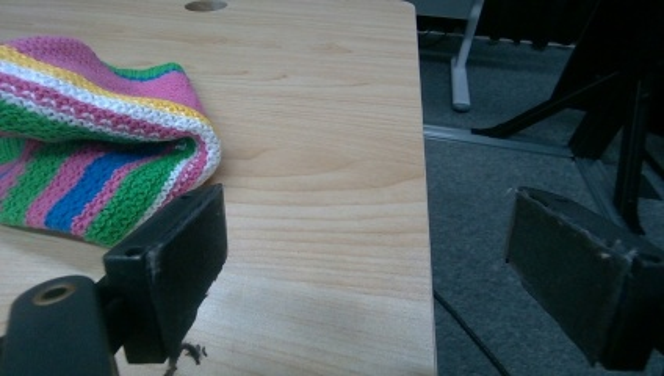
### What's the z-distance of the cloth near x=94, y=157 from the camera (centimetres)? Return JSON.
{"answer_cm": 15.5}

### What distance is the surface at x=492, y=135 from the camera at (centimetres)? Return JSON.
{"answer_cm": 128.5}

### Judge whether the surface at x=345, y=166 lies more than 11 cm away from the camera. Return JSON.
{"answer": true}

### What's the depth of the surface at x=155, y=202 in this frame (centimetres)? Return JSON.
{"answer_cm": 14.9}

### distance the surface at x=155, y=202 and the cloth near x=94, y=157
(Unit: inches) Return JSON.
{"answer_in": 1.5}

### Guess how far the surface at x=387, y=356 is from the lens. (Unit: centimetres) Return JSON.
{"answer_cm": 12.1}

